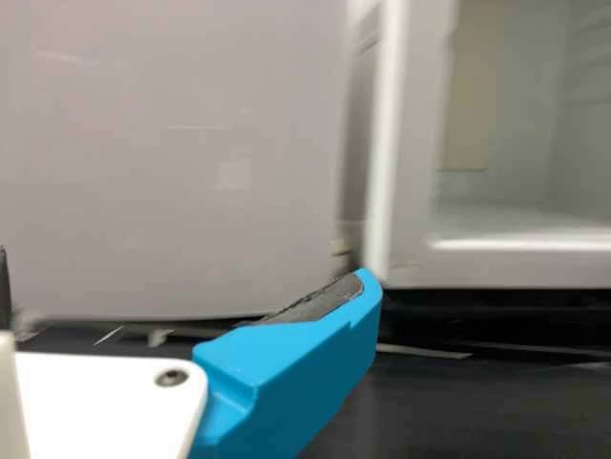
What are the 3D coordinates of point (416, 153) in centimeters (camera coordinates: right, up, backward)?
(8.2, 5.5, -31.7)

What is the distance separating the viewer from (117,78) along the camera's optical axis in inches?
13.25

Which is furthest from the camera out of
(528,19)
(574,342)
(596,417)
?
(528,19)

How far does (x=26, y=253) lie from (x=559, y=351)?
1.429ft

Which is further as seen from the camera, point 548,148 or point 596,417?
point 548,148

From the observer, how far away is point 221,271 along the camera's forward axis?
356 mm

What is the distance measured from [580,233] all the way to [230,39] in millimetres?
341

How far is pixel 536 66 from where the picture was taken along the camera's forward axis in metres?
0.562

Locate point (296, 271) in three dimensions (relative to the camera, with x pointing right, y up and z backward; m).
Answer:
(-0.007, -0.035, -0.352)

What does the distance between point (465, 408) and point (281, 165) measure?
0.687 feet

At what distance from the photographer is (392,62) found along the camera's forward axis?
30.8 centimetres

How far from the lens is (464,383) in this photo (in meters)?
0.286

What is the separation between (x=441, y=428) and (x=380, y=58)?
254mm

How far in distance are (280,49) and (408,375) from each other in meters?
0.252

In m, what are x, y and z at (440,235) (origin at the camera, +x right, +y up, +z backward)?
(0.112, -0.006, -0.357)

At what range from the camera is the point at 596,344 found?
0.331 metres

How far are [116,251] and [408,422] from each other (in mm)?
261

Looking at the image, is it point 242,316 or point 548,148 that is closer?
point 242,316

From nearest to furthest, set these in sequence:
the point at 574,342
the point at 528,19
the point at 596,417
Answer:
the point at 596,417 < the point at 574,342 < the point at 528,19

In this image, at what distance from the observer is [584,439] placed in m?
0.236

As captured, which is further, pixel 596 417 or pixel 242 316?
pixel 242 316

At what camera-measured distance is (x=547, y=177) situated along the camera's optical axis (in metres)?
0.586

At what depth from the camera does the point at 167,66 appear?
0.331 m
